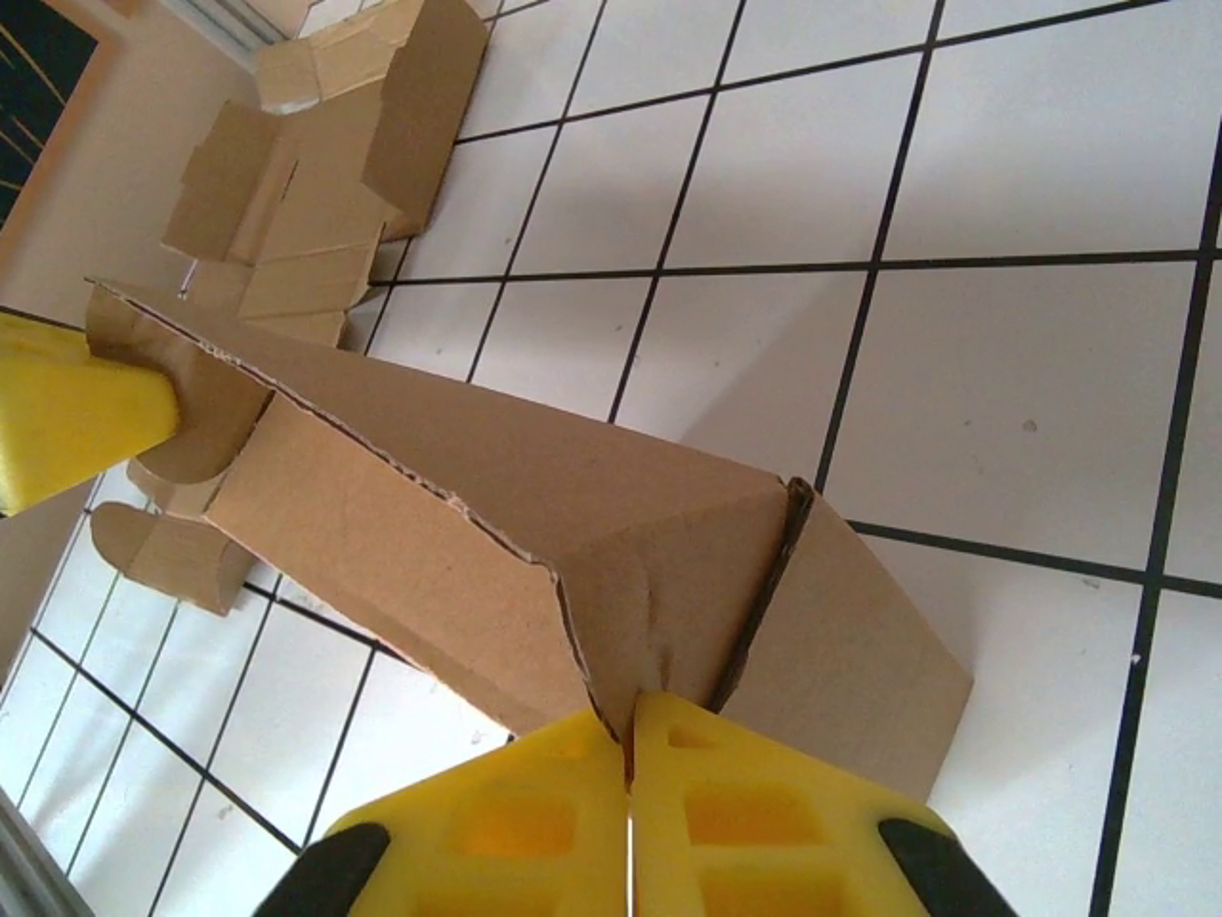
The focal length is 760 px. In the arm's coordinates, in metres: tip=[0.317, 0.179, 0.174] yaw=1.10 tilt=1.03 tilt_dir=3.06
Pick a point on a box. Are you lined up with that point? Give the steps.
Box: at (442, 480)
Spot straight below the gripper: (927, 792)
Offset right in the picture ≈ -0.004 m
Offset up in the picture ≈ 0.026 m
Picture right, in the arm's axes = (cos(yaw), sin(yaw)) = (cos(1.10), sin(1.10)) = (0.454, 0.891)
Picture up, in the arm's axes = (-sin(yaw), cos(yaw)) = (-0.891, 0.454)
Move = offset right · picture right + offset up · picture up = -0.004 · (0.454, 0.891) + 0.026 · (-0.891, 0.454) = (-0.025, 0.008) m
Goal = tip + move = (0.317, 0.179) + (-0.025, 0.008) = (0.292, 0.187) m
Length of the move = √((-0.025)² + 0.008²) = 0.026 m
Lined up (within 0.02 m)? 0.026 ≥ 0.02, so no
